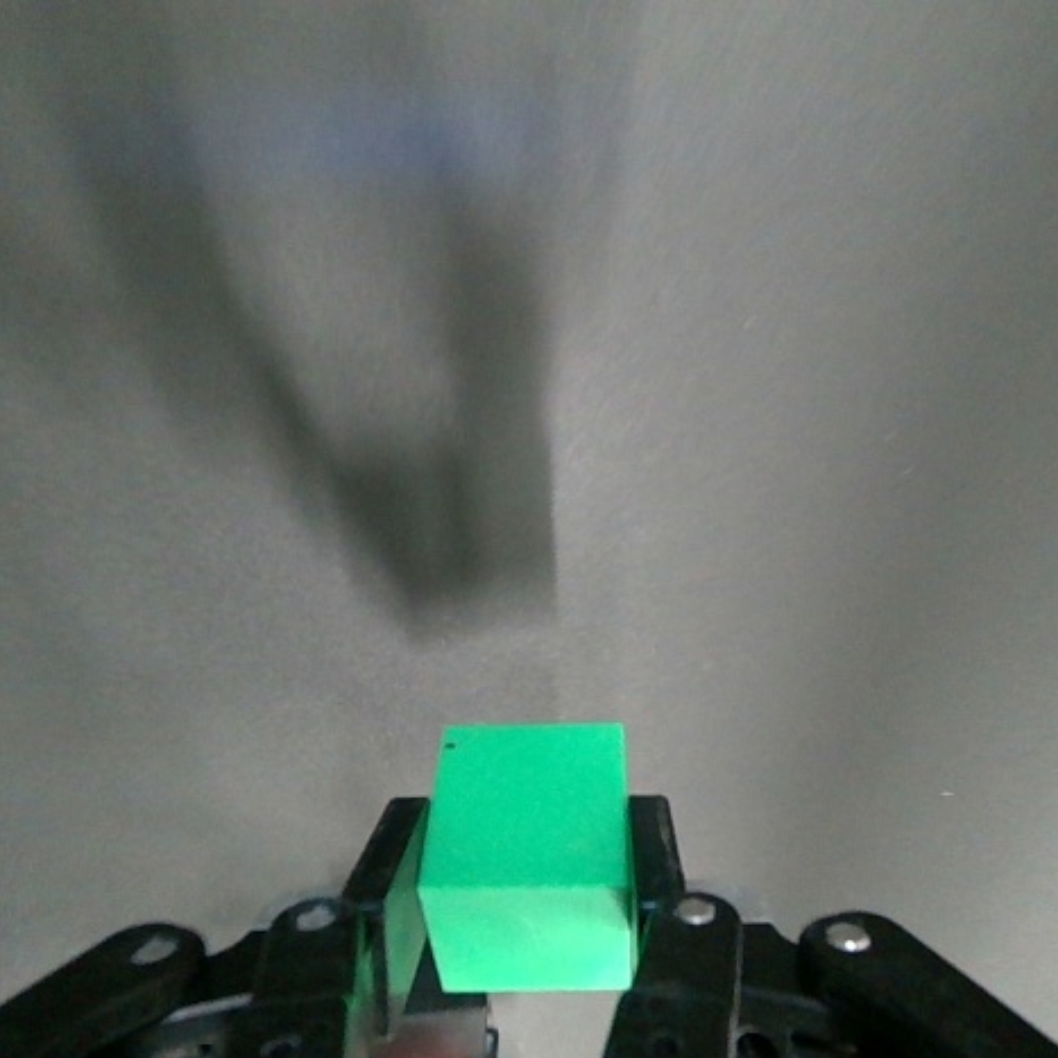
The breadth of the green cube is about 34 millimetres.
